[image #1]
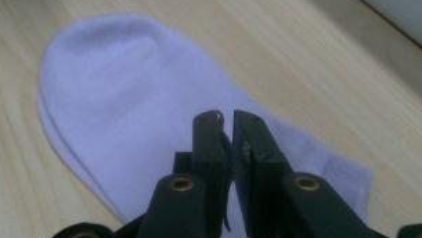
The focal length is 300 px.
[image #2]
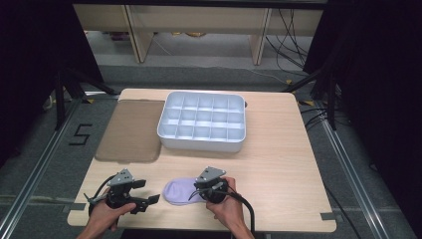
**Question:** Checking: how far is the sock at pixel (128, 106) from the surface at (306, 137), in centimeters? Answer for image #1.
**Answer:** 9.0 centimetres

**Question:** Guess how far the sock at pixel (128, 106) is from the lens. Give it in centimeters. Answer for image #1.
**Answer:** 14.9 centimetres

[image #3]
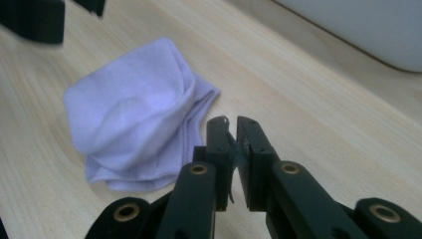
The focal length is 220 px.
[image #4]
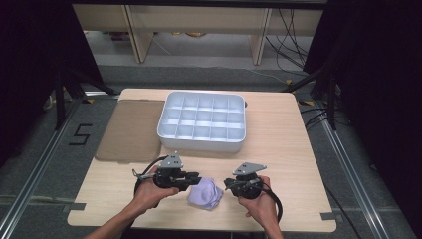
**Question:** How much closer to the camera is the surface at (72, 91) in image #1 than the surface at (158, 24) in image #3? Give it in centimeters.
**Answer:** 5.3 centimetres

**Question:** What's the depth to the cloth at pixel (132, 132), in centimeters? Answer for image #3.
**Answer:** 12.9 centimetres

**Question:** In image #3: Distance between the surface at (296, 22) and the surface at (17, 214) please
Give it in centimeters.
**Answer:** 25.2 centimetres

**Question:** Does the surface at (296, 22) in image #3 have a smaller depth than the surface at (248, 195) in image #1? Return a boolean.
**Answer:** False

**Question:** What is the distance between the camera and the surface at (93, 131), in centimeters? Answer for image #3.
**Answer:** 13.5 centimetres

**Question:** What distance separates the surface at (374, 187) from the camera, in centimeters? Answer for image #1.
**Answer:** 14.2 centimetres

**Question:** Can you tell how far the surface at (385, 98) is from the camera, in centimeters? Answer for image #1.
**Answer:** 16.5 centimetres

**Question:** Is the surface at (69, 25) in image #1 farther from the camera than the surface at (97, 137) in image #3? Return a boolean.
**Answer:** True

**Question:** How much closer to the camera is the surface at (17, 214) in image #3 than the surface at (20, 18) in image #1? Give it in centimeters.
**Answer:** 3.4 centimetres

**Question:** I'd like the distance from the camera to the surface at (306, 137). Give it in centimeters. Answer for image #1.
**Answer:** 15.0 centimetres

